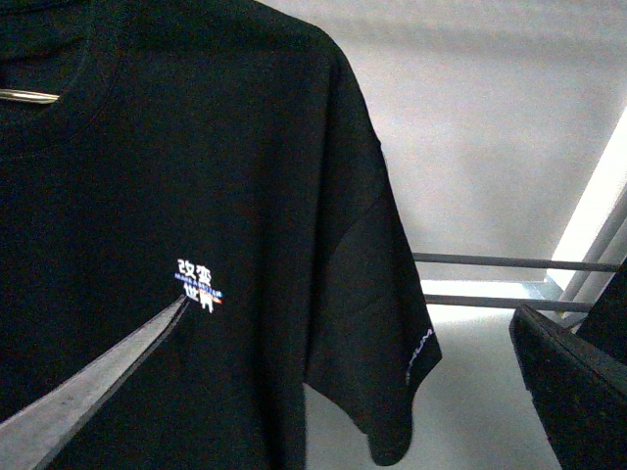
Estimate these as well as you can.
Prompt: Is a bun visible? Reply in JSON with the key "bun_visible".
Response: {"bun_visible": false}

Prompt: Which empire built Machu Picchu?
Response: Machu Picchu was built by the Inca Empire.

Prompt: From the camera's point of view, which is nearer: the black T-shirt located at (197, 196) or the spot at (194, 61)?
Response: The spot at (194, 61) is closer to the camera.

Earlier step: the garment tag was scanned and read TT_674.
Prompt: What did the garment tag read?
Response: The garment tag read TT_674.

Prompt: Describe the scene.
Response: A black garment with a short sleeve hangs in the foreground, with small white characters printed on it. Behind it are a pale, shiny panel and two dark horizontal rails. Part of another dark item shows at the right edge.

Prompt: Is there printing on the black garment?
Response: Yes, there is.

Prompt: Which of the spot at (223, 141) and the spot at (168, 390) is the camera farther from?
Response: The spot at (223, 141) is more distant.

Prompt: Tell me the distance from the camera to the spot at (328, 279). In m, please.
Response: Approximately 0.281 m.

